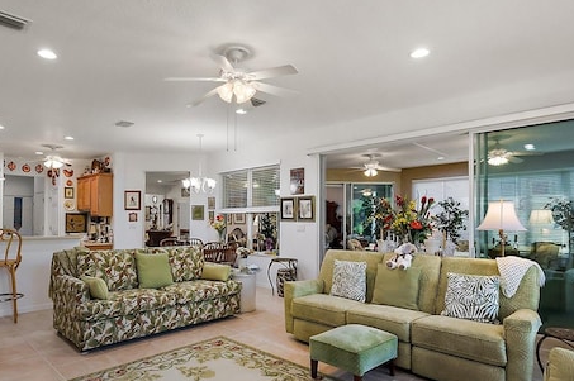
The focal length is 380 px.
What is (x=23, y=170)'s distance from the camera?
26.3 feet

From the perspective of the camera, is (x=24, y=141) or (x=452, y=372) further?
(x=24, y=141)

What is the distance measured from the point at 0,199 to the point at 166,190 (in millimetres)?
4620

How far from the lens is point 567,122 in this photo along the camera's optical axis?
410 cm

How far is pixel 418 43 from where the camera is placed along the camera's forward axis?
10.6ft

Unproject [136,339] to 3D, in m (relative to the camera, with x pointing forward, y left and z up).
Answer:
(3.85, 1.61, -1.59)

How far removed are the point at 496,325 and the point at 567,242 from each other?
1.64m

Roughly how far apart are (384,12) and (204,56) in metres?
1.48

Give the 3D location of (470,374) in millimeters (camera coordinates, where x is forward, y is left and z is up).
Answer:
(2846, -1343, -1359)

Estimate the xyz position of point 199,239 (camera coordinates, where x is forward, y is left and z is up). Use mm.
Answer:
(8102, 1920, -1081)

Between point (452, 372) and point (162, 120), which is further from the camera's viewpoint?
point (162, 120)

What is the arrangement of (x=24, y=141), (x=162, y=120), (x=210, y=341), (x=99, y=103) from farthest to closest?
(x=24, y=141) → (x=162, y=120) → (x=99, y=103) → (x=210, y=341)

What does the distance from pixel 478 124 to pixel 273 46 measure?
2645mm

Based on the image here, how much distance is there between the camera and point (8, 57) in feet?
10.5

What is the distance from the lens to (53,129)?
5801 mm

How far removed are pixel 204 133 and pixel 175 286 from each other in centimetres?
289

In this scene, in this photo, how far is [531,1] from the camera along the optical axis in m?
2.71

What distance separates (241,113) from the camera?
522 centimetres

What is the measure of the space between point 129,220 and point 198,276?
12.2 ft

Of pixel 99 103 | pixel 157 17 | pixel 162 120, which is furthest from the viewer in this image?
pixel 162 120

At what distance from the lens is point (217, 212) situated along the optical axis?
8144 millimetres

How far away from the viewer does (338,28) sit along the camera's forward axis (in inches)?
116
